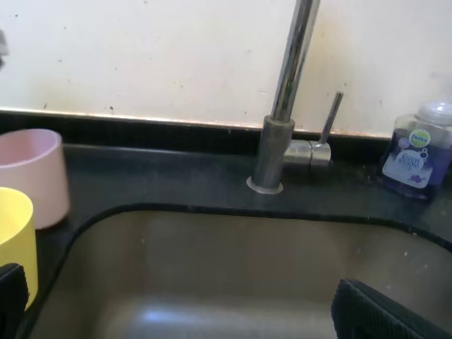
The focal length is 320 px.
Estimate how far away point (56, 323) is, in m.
0.27
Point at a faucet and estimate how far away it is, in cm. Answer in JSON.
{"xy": [283, 150], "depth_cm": 38.9}
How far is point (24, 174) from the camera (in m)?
0.28
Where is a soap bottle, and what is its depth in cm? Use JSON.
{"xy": [427, 141], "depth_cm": 41.1}
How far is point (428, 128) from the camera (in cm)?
41.7
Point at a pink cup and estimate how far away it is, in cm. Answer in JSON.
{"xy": [24, 165], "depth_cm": 27.1}
